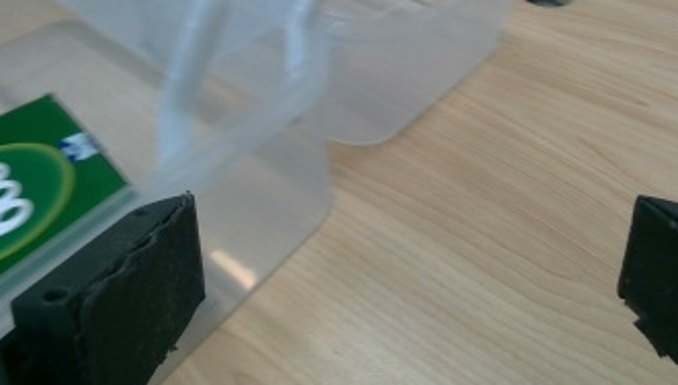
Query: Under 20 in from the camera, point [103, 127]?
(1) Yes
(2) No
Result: 1
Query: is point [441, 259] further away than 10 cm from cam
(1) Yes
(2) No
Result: 1
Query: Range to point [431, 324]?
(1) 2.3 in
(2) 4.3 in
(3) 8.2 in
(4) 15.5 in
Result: 3
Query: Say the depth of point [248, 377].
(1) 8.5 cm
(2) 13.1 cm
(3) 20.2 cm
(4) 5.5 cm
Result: 3
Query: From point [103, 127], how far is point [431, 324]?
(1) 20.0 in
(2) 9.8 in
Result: 2
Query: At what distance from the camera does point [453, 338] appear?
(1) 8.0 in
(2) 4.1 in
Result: 1
